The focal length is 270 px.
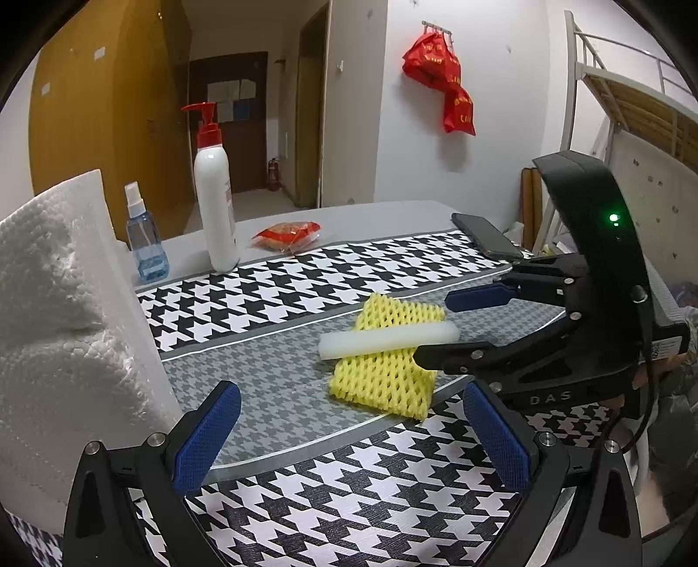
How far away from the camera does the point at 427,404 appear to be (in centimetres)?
16.2

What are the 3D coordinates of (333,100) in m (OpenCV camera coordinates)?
(-0.121, -1.367, 1.434)

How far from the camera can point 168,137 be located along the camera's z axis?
161.2 centimetres

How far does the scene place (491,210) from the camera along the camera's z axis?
1732 millimetres

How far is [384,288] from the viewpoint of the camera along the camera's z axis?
0.280m

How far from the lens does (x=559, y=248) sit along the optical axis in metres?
1.095

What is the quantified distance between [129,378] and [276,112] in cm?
389.6

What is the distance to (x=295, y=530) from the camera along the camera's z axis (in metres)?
0.103

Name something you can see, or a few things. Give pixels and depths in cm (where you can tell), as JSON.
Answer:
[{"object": "corridor door", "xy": [243, 117], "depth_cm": 270.3}, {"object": "metal bunk bed", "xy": [629, 100]}]

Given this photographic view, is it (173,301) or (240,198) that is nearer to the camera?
(173,301)

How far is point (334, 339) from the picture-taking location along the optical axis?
0.629 feet

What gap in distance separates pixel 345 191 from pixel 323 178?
1.387ft

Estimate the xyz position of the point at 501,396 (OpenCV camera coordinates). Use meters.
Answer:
(0.069, 0.043, 0.104)

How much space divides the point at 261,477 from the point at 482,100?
190.3 centimetres

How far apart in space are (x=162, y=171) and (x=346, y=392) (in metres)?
2.270

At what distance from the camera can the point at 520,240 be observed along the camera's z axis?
1.811 metres

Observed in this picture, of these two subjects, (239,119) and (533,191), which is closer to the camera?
(533,191)

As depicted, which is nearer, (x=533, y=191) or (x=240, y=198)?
(x=533, y=191)
